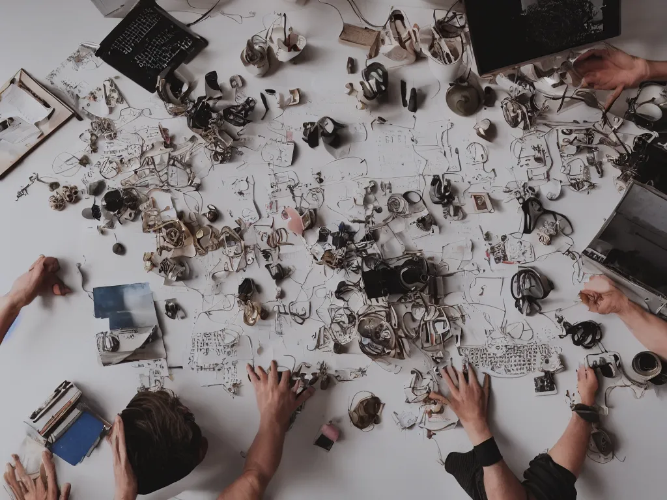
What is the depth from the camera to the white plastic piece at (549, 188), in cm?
178.2
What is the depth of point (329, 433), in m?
1.762
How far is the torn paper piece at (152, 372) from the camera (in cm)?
182.0
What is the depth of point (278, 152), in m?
1.847
